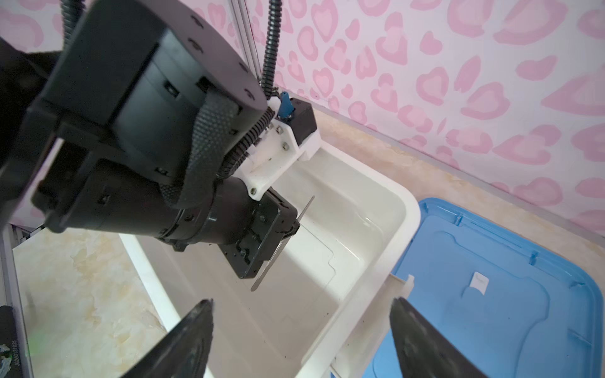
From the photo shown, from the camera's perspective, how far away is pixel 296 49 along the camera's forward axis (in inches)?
22.37

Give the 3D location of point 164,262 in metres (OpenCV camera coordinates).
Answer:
(-0.151, 0.076, 0.235)

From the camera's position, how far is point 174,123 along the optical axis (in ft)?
0.287

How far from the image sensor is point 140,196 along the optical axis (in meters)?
0.116

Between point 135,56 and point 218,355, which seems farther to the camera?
point 218,355

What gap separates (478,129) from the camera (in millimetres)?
386

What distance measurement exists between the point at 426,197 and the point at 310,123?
301 millimetres

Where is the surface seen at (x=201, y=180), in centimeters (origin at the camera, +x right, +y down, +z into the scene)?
(-5.0, -0.4, 10.6)

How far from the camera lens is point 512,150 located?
0.369m

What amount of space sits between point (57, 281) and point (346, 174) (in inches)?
21.80

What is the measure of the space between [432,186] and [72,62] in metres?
0.485

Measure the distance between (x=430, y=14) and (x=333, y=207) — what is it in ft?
1.079

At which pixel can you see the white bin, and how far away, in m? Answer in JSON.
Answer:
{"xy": [404, 209], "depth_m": 0.214}

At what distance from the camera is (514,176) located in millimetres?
390

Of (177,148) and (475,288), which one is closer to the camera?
(177,148)

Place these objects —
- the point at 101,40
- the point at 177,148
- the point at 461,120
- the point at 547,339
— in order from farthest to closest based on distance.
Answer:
the point at 461,120 > the point at 547,339 > the point at 177,148 > the point at 101,40

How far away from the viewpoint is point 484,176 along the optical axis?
1.405ft

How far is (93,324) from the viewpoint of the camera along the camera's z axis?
13.54 inches
